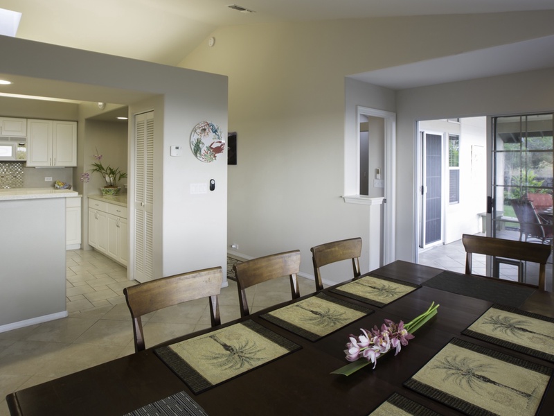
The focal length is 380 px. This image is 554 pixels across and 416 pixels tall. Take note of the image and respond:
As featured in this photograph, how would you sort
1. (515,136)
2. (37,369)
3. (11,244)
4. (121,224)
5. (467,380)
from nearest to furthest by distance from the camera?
(467,380)
(37,369)
(11,244)
(515,136)
(121,224)

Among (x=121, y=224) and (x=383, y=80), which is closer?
(x=383, y=80)

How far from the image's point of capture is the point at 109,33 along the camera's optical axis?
5074mm

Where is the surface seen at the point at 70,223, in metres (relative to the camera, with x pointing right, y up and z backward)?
(-3.41, -0.26, -6.30)

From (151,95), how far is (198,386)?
3404 mm

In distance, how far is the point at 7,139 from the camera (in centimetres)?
593

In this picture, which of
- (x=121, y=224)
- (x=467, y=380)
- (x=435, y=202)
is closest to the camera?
(x=467, y=380)

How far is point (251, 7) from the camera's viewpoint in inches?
163

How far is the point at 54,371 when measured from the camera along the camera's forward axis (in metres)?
2.60

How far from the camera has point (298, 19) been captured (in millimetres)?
4480

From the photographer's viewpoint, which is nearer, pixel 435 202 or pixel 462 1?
pixel 462 1

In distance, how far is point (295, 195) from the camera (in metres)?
4.84

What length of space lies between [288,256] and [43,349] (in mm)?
2199

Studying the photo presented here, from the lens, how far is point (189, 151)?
157 inches

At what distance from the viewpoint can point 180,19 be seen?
5168 millimetres

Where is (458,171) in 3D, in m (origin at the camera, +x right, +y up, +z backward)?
(3.26, 0.65, -6.85)

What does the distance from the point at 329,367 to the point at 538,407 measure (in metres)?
0.56

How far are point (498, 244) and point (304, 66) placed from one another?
314 cm

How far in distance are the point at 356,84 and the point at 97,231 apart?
442 centimetres

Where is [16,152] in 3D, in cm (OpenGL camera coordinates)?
(-410, 86, -600)

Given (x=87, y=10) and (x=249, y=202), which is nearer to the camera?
(x=87, y=10)

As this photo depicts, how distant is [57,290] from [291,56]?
12.0 ft

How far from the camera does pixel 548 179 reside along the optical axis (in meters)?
3.65
